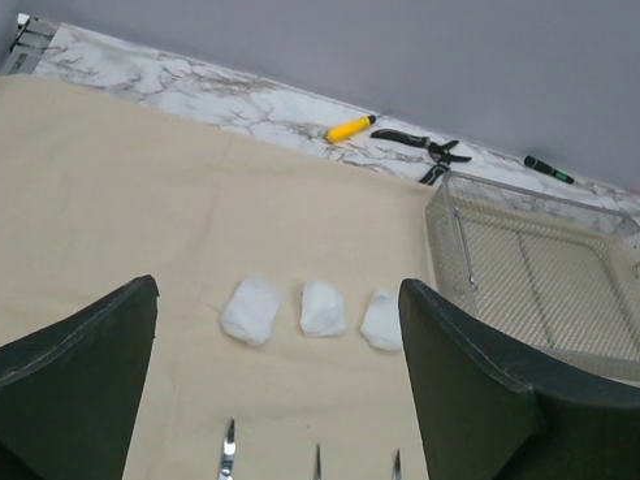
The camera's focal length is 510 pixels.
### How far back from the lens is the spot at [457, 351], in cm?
9.7 cm

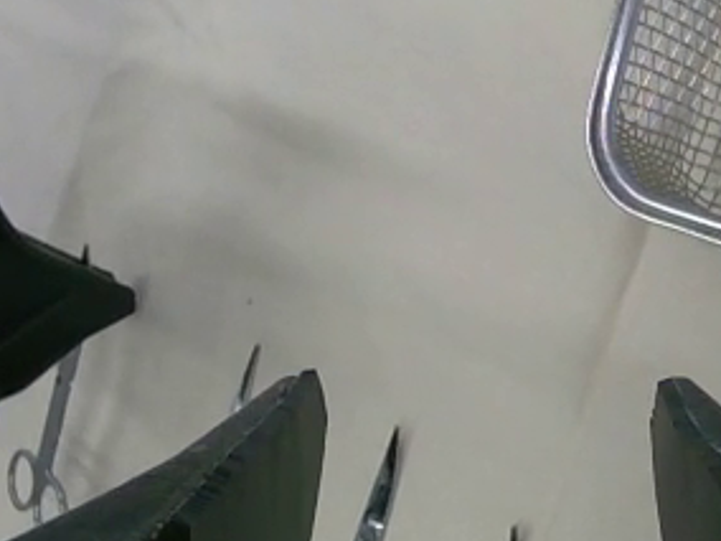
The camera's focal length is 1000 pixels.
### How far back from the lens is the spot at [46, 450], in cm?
51.2 cm

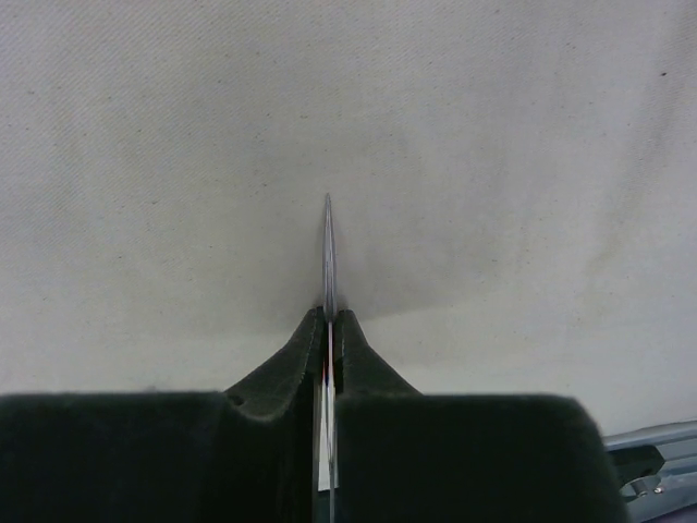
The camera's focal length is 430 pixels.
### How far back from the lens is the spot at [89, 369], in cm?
14.9 cm

